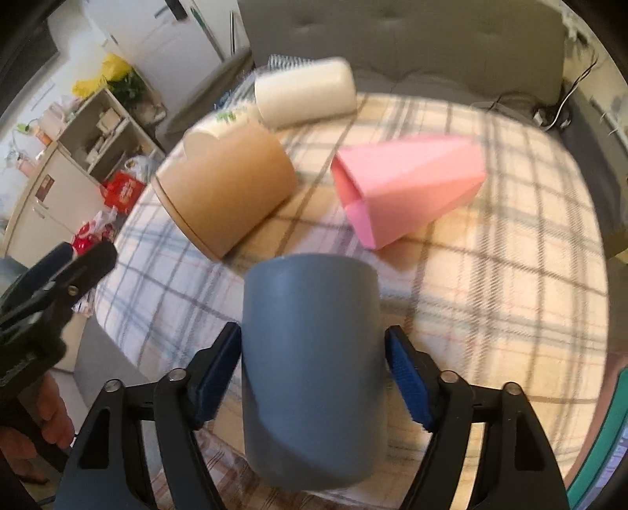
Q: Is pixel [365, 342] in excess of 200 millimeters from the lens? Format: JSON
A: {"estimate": false}
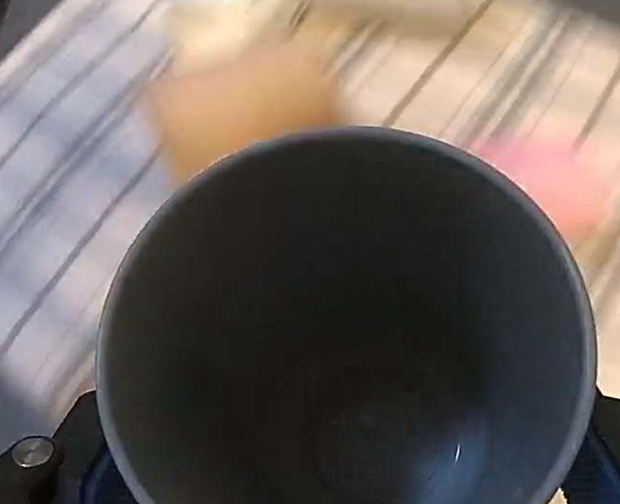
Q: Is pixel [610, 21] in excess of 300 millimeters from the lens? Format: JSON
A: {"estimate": true}
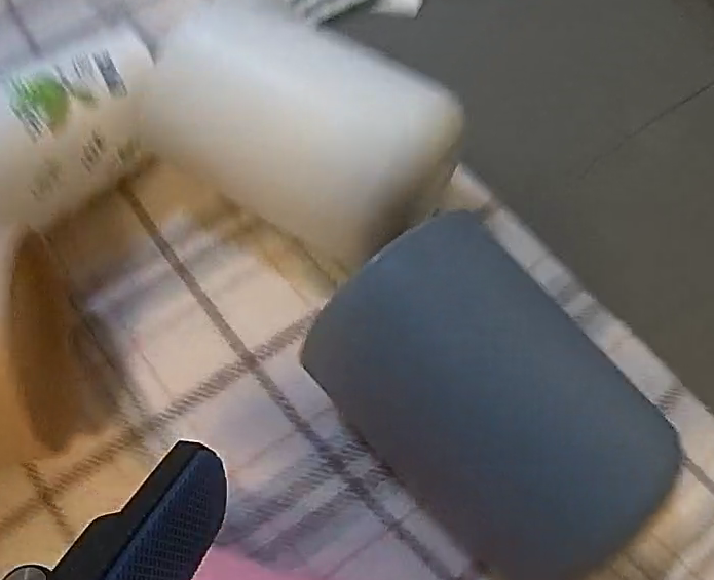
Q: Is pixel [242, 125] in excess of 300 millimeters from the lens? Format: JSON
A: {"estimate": false}
